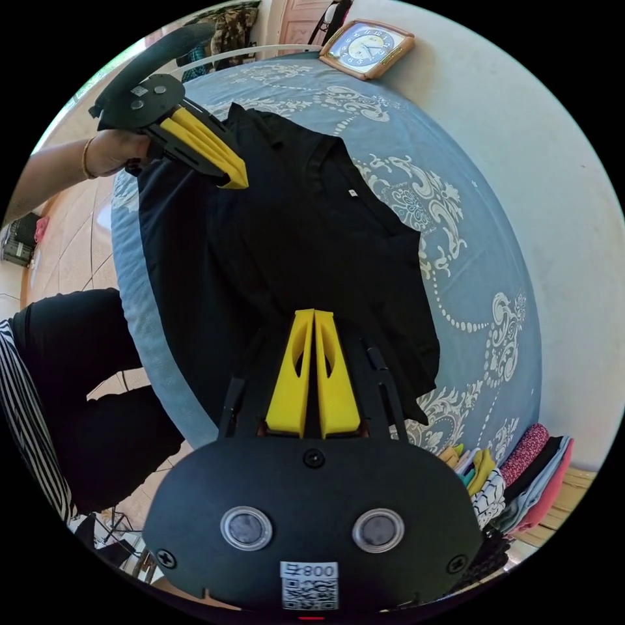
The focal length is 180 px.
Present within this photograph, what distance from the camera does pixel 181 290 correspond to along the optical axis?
20.6cm

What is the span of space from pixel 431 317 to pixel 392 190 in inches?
9.70

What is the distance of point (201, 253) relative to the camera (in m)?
0.213

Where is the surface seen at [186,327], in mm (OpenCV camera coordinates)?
(-168, 13, 205)

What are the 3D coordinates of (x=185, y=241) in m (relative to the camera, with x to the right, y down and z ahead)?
(-0.185, -0.107, 0.209)

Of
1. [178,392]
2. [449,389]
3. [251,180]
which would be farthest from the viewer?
[449,389]

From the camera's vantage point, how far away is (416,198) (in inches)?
11.33

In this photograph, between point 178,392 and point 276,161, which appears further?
point 276,161

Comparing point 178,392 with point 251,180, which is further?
point 251,180

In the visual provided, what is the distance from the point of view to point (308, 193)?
0.245m

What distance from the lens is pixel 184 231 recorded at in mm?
209

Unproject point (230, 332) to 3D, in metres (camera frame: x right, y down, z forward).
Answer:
(-0.106, 0.019, 0.214)

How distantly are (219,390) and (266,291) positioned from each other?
143 millimetres

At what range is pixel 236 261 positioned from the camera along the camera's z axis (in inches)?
8.73

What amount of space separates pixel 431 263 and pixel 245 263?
311 millimetres

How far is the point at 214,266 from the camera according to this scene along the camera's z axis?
215 millimetres

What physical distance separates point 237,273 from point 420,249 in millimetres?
306

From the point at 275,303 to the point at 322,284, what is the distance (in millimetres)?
67

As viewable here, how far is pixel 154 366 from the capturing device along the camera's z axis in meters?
0.191

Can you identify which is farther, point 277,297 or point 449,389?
point 449,389

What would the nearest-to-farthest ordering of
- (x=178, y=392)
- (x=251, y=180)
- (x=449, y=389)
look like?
(x=178, y=392), (x=251, y=180), (x=449, y=389)

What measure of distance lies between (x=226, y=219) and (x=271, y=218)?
6.5 centimetres

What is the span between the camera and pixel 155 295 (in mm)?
197
